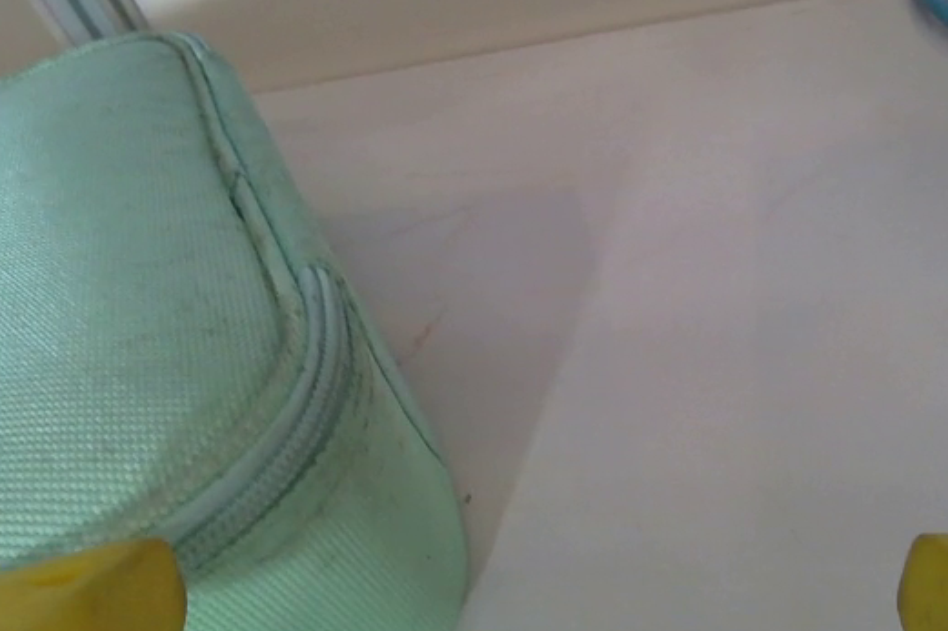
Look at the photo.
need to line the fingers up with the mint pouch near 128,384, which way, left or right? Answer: left
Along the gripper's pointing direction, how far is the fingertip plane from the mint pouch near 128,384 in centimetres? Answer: around 3.4 centimeters
